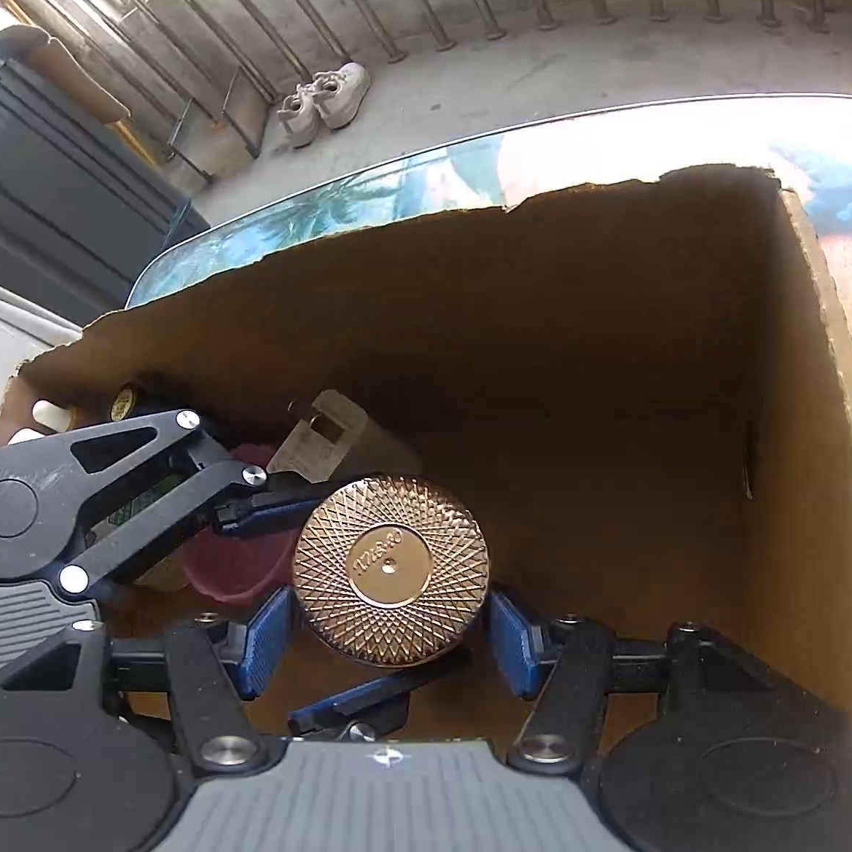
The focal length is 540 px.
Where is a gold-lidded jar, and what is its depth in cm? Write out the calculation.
Location: (391, 565)
Edges: (294, 572), (489, 572)
Size in the image = 489 − 294 = 195 px
Actual size ≈ 5.0 cm
Depth = focal length × actual size ÷ size in the image = 540 × 5.0 ÷ 195 = 13.8 cm
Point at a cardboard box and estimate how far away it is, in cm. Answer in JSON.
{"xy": [605, 365], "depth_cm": 15.9}
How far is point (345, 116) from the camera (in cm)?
112.1
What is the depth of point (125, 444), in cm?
15.3
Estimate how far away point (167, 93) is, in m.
1.357
